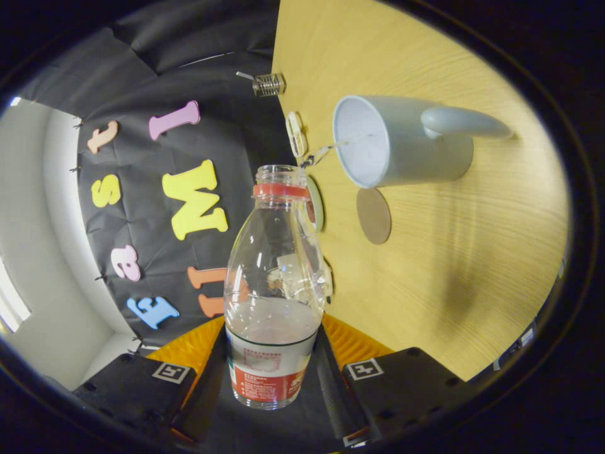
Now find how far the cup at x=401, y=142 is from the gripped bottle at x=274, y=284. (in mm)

115

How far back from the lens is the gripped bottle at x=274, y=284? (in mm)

99

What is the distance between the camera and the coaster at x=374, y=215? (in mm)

295

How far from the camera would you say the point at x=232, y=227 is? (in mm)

840

